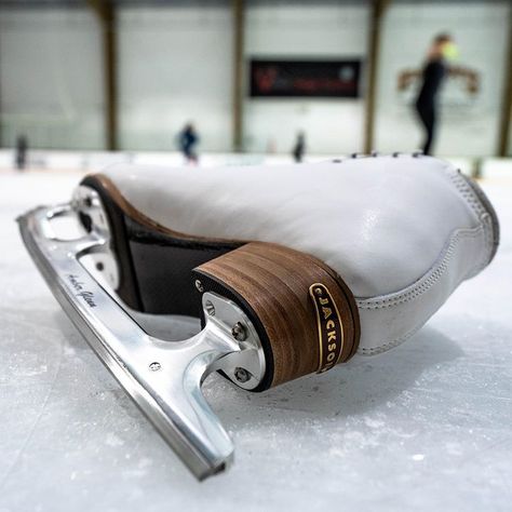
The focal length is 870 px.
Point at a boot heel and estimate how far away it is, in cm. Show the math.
Location: (287, 307)
Edges: (223, 255), (348, 359)
Size in pixels = sqrt((348 - 223)**2 + (359 - 255)**2) = 163 px
Physical size ~ 8.3 cm
Depth = focal length * physical size / size in pixels = 870 * 8.3 / 163 = 44.3 cm
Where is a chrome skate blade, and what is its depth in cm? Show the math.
Location: (143, 351)
Edges: (24, 215), (231, 461)
Size in pixels = sqrt((231 - 24)**2 + (461 - 215)**2) = 322 px
Physical size ~ 16.5 cm
Depth = focal length * physical size / size in pixels = 870 * 16.5 / 322 = 44.6 cm
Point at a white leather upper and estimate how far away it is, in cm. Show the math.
Location: (337, 224)
Edges: (104, 172), (489, 256)
Size in pixels = sqrt((489 - 104)**2 + (256 - 172)**2) = 394 px
Physical size ~ 23.6 cm
Depth = focal length * physical size / size in pixels = 870 * 23.6 / 394 = 52.1 cm
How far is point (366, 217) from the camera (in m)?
0.492
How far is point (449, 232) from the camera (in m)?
0.526
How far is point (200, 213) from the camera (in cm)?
55.4
